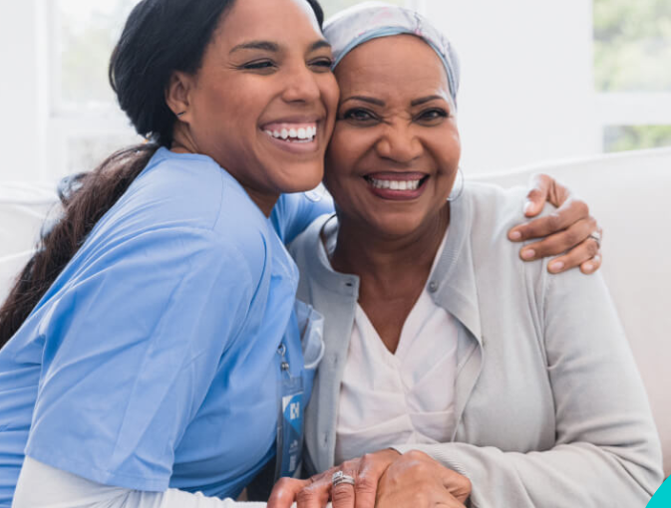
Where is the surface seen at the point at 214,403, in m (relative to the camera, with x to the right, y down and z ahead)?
(-0.16, 0.20, 1.24)

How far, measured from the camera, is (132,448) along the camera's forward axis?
42.1 inches

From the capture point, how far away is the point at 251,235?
1.21 metres

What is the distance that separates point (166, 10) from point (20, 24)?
78.5 inches

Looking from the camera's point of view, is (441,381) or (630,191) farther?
(630,191)

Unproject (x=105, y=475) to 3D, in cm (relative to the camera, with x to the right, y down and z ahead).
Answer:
(-26, 25, 106)

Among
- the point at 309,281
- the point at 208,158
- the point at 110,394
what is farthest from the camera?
the point at 309,281

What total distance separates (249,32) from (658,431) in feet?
3.54

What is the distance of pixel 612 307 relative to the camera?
1564 millimetres

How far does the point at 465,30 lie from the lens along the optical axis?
319 cm

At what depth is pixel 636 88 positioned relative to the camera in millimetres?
3488

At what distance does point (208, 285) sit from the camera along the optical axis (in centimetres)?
112

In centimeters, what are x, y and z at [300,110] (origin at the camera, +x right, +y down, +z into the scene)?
(-5, -22, 142)

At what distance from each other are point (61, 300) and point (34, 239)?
797 millimetres

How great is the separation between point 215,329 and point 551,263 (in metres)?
0.65

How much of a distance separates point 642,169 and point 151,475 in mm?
1260

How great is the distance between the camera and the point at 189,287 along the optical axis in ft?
3.63

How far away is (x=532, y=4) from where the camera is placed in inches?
126

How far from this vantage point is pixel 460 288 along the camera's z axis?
1578mm

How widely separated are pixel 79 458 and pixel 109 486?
2.6 inches

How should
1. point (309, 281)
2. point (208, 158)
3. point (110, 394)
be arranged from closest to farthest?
point (110, 394), point (208, 158), point (309, 281)

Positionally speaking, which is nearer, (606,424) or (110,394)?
(110,394)
